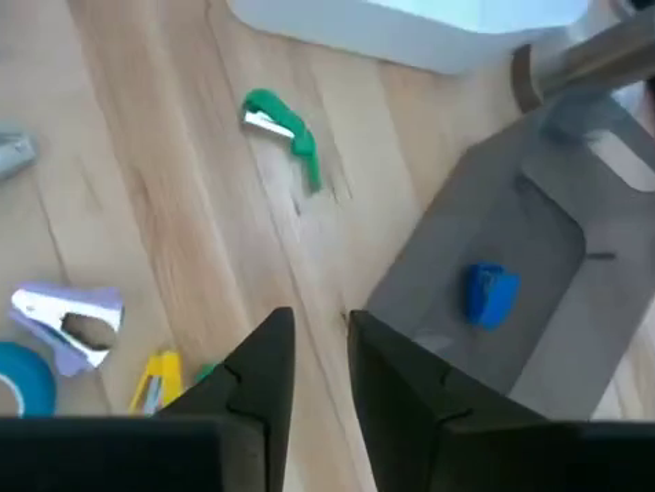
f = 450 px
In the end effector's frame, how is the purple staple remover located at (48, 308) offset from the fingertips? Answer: left: 13.2 centimetres / down: 5.4 centimetres / forward: 11.0 centimetres
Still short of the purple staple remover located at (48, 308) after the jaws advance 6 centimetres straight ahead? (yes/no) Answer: yes
